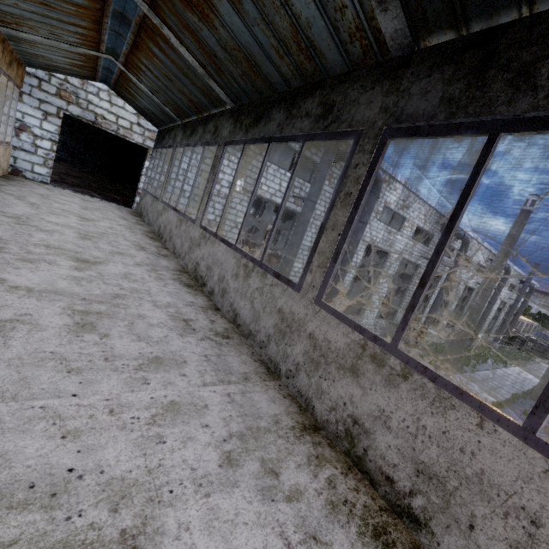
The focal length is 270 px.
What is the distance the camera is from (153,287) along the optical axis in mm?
3629

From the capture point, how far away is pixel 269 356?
2754 mm

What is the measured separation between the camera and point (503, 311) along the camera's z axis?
3928 cm

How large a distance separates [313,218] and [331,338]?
510 inches

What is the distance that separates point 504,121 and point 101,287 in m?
3.72

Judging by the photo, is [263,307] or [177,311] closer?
[263,307]

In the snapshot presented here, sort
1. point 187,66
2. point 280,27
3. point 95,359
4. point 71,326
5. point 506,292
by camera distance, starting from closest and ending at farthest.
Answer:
1. point 95,359
2. point 71,326
3. point 280,27
4. point 187,66
5. point 506,292

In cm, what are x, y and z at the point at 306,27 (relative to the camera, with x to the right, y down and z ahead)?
(29, -222, 246)

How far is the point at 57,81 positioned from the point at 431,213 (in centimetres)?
2183

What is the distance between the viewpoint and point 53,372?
172 cm

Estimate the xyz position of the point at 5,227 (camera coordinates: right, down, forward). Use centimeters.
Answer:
(-372, -65, 380)

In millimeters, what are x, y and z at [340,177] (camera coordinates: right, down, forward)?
(590, -864, 2436)

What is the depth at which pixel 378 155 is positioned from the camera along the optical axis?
2162mm

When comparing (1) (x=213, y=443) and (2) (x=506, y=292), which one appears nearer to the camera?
(1) (x=213, y=443)

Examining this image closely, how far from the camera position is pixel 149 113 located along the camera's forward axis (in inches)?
325

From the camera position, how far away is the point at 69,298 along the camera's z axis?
2.61 m

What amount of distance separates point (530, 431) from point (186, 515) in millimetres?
1599

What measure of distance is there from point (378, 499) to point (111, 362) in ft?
6.51

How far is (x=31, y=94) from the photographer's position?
763cm

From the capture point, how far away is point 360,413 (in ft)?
6.23

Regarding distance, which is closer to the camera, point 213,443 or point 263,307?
point 213,443

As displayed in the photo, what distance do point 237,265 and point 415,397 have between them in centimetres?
250

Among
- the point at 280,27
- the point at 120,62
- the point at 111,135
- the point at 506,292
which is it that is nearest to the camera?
the point at 280,27
